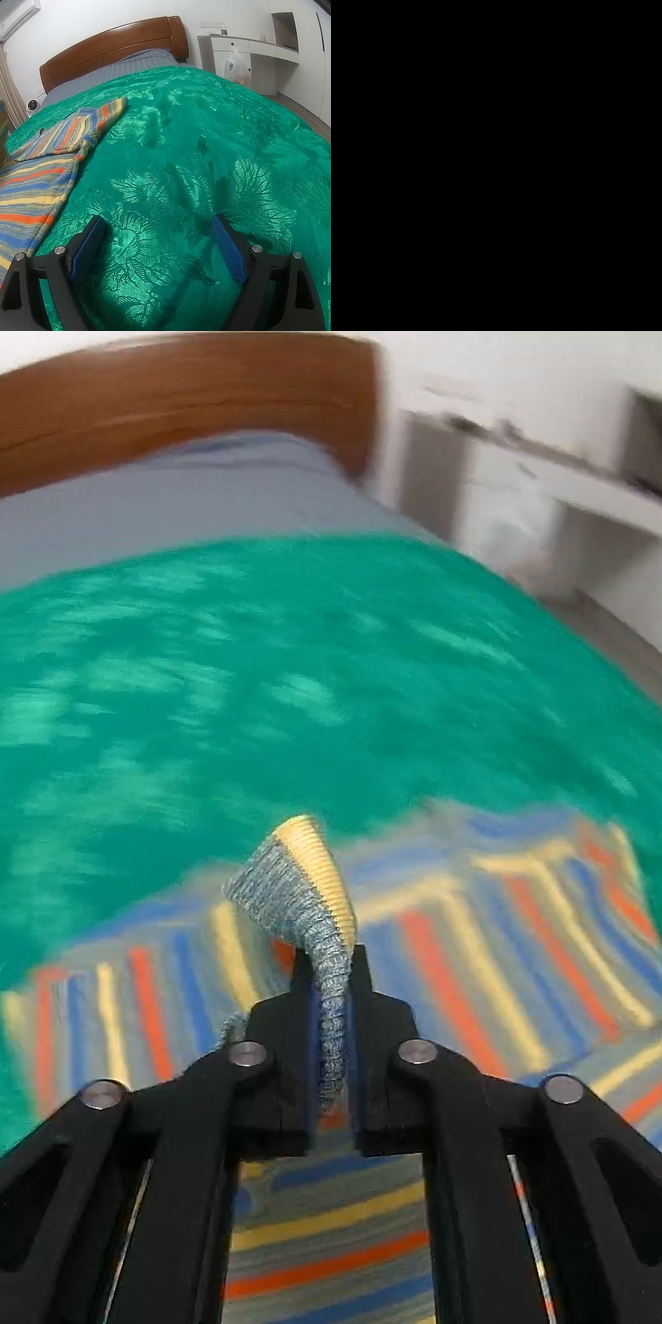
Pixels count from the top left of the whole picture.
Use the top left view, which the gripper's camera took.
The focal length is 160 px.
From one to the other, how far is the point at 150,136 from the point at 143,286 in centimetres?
14.9

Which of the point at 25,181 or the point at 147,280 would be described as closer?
the point at 147,280

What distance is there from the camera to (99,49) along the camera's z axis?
123.6 cm

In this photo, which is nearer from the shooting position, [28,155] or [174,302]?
[174,302]

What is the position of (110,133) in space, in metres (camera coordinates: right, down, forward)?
(-0.077, -0.046, 0.206)

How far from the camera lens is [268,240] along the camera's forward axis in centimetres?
7.3

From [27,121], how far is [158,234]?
48.24 inches

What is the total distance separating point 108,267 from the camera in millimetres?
76

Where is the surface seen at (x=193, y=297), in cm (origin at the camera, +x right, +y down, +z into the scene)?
(1.6, 6.9, 5.9)

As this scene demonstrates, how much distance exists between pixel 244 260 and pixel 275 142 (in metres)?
0.129

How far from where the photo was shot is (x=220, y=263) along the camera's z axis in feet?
0.237

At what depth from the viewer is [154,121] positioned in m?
0.206

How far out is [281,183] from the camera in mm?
97

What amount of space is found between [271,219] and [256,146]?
2.95 inches

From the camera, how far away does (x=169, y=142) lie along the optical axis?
6.33 inches

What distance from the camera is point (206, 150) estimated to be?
14.0 cm
